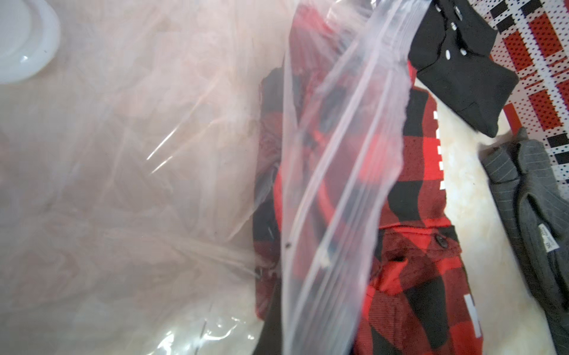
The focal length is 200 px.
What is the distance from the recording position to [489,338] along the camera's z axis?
0.22 metres

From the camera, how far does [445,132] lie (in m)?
0.27

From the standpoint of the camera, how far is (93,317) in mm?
108

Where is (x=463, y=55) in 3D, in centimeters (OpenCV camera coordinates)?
(26.7, -17.0, 30.0)

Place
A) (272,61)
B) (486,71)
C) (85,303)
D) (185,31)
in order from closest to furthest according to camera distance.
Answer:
(85,303), (185,31), (272,61), (486,71)

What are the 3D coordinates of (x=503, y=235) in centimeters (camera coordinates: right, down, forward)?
(29.7, 7.7, 27.2)

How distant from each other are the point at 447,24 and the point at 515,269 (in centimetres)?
33.3

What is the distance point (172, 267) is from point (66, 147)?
91 mm

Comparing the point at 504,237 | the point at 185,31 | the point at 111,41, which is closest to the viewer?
the point at 111,41

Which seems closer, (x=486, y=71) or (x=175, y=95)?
(x=175, y=95)

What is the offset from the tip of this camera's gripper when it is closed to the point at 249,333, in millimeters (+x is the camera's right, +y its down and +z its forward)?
(-25, 49, 39)

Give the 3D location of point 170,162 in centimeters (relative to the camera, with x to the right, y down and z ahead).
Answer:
(-8.0, -0.8, 13.7)

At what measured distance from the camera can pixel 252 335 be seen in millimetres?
134

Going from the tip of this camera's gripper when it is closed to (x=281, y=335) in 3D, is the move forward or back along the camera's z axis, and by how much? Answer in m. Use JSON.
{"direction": "back", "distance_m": 0.034}

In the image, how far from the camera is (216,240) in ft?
0.45

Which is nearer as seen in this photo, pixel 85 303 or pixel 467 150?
pixel 85 303

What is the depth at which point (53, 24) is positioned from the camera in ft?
0.41

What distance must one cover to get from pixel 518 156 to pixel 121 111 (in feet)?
1.54

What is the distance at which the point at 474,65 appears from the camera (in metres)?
0.30

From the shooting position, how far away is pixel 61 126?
11.8cm

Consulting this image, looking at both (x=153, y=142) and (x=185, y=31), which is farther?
(x=185, y=31)

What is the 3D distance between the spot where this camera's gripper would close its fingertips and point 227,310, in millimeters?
64

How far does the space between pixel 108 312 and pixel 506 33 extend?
2.210ft

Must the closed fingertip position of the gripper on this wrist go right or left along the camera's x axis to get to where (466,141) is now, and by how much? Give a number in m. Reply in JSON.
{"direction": "right", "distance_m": 0.255}

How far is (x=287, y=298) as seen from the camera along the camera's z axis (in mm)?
78

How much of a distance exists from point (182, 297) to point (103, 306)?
3.9 cm
